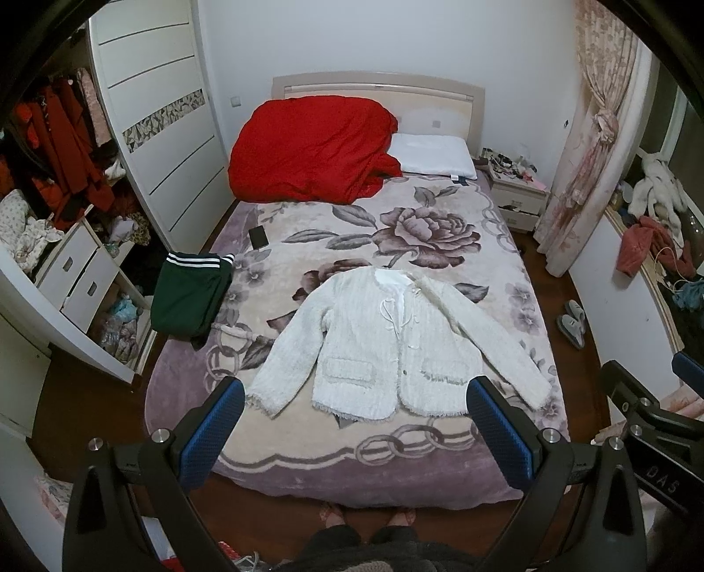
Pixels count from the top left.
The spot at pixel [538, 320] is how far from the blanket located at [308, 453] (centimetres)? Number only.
92.6
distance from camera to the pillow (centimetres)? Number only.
139.1
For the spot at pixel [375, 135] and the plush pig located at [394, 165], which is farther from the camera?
Plush pig not found.
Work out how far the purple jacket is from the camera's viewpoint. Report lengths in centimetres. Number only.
Not in the image.
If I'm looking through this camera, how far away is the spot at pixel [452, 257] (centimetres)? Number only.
103.3
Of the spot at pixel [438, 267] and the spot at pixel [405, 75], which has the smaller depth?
spot at pixel [438, 267]
